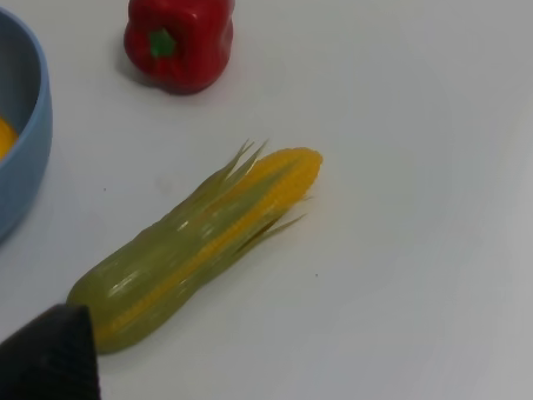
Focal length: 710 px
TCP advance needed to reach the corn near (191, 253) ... 26.5 cm
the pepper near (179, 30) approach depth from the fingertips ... 40.4 cm
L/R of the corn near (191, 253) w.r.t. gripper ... left
